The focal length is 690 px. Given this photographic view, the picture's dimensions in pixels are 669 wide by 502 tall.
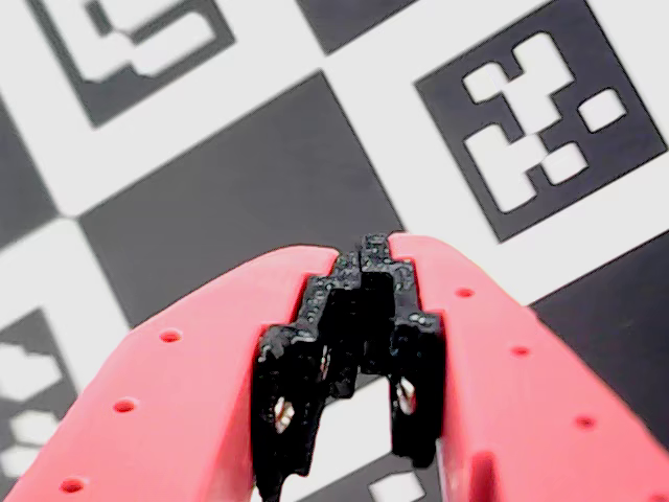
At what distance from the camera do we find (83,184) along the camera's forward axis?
202 mm

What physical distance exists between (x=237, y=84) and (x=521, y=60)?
78 millimetres

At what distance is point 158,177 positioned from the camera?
7.70 inches

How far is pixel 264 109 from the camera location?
0.619 feet

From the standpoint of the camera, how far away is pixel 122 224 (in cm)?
19.7

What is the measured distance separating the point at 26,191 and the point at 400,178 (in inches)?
4.65

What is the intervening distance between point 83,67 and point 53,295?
0.071m

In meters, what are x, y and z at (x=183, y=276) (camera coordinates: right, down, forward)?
(-0.049, 0.008, 0.191)

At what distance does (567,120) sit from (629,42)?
2.5cm

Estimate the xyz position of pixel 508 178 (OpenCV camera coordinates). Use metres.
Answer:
(0.037, -0.017, 0.170)

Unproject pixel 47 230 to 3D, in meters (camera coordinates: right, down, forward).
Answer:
(-0.095, -0.005, 0.204)

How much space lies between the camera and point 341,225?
0.591 feet

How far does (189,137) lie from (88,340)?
6.6cm

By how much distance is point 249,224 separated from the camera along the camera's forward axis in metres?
0.187

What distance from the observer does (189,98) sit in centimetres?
19.5

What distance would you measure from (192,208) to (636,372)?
124mm

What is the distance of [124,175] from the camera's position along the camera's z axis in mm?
199

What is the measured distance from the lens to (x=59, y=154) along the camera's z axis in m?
0.205
